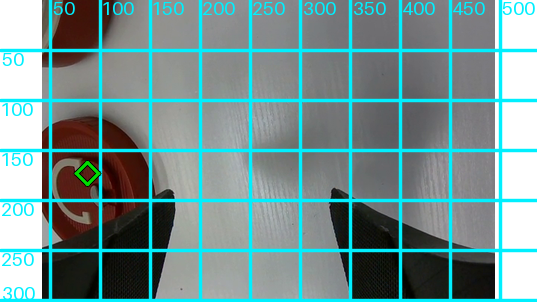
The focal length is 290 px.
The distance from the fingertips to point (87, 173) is 15 cm.
